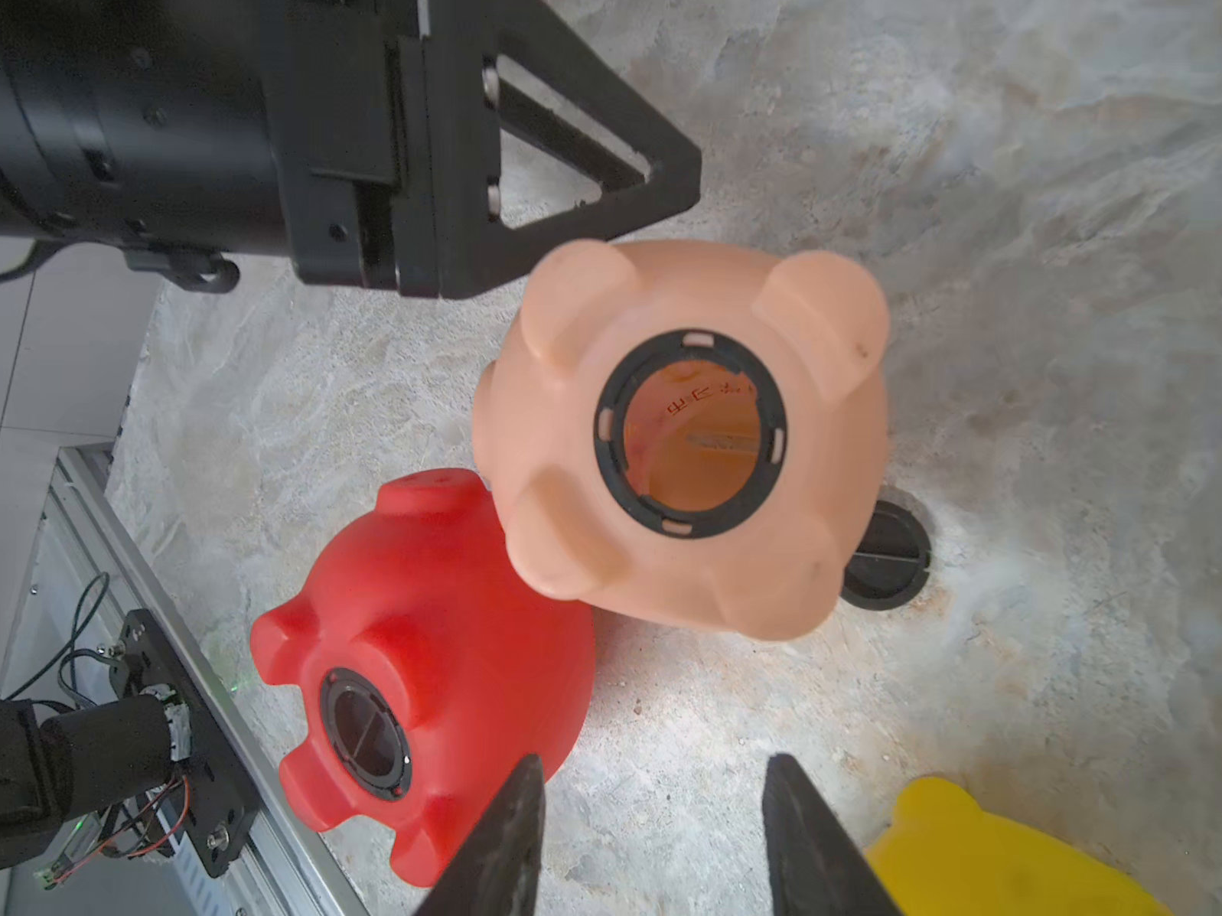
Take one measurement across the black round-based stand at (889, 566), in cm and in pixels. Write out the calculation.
Real size ≈ 3.5 cm
Edge pixels: (869, 609), (914, 516)
Apparent size = √((914 − 869)² + (609 − 516)²) = 103 px
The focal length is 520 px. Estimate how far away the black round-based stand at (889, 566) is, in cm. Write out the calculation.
Depth = focal length × real size / apparent size = 520 × 3.5 / 103 = 17.7 cm
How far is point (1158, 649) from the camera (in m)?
0.155
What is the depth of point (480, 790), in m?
0.157
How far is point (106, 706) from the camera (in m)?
0.358
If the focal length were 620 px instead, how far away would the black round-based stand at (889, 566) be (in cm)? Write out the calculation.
Depth = focal length × real size / apparent size = 620 × 3.5 / 103 = 21.1 cm
